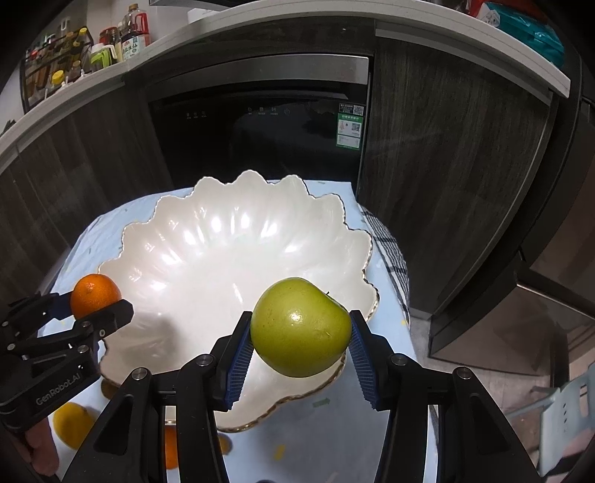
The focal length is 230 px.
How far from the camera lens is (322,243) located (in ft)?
0.792

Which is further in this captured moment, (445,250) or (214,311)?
(445,250)

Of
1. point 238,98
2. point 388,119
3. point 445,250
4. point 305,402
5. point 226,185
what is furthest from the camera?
point 445,250

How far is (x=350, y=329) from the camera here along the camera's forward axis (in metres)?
0.096

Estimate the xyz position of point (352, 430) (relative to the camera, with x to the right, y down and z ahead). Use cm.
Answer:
(4.3, 14.5, 14.7)

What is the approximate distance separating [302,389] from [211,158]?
56.3cm

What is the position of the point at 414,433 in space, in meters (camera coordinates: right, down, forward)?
(0.029, 0.046, 0.040)

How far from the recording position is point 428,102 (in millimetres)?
255

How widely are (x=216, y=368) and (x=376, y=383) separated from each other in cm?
5.5

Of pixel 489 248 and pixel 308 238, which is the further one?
pixel 489 248

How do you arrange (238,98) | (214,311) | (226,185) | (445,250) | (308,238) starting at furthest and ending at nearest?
(445,250) → (238,98) → (226,185) → (308,238) → (214,311)

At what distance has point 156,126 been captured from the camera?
492 mm

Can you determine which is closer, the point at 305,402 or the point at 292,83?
the point at 305,402

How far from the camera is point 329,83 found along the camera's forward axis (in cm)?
29.8

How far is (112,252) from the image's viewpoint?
0.286m

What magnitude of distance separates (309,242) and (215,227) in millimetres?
125

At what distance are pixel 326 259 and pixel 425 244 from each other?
1.096 ft

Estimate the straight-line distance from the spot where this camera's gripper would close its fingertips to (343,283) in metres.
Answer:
0.084

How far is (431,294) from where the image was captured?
561 millimetres

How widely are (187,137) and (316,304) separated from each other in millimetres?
597

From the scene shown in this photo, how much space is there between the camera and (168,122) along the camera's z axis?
469 millimetres

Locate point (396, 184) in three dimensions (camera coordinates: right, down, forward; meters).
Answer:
(0.178, -0.133, 0.390)

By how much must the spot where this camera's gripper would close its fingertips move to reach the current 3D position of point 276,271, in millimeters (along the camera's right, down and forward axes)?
(-28, -19, 124)

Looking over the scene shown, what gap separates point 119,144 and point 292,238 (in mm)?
612

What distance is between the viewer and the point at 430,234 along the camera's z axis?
1.425ft

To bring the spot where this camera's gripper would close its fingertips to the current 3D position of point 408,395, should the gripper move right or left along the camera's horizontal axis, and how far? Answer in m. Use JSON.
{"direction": "right", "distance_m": 0.031}

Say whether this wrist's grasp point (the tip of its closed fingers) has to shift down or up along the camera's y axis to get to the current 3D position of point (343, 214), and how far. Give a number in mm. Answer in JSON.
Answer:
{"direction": "up", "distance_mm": 78}
